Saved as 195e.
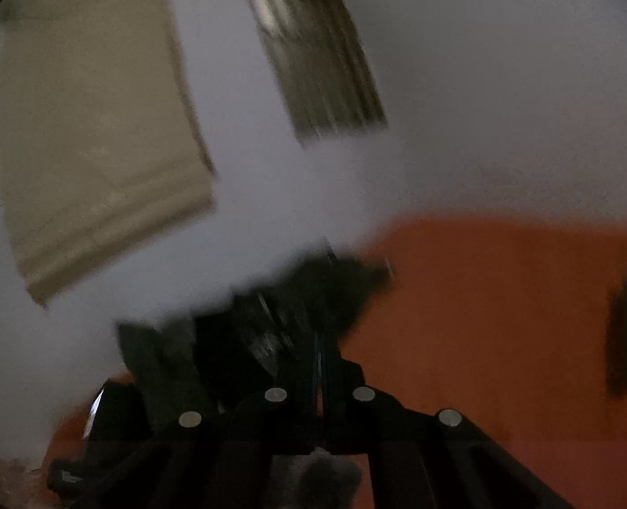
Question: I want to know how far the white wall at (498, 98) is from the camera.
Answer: 0.730 meters

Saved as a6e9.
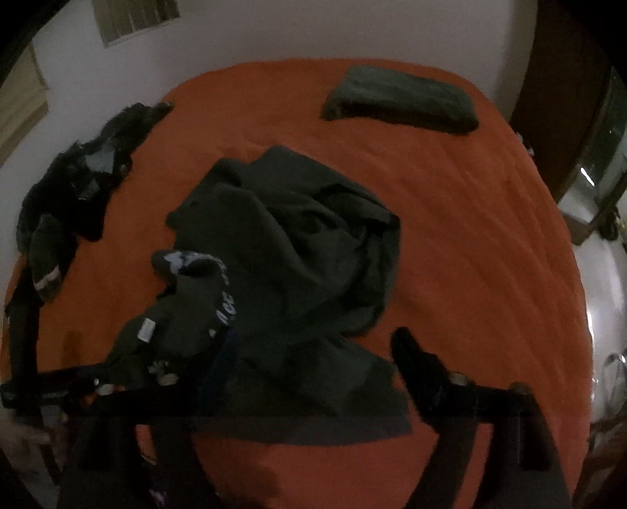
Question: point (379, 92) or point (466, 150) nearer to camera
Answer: Point (466, 150)

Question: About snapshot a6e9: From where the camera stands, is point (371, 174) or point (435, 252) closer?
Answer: Point (435, 252)

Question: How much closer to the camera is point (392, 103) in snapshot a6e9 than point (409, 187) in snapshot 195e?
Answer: 0.874 meters

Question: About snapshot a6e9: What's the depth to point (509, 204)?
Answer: 0.263 meters

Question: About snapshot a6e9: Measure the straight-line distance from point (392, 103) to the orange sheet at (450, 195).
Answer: 0.216 meters

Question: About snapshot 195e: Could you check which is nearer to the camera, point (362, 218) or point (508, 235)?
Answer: Point (508, 235)

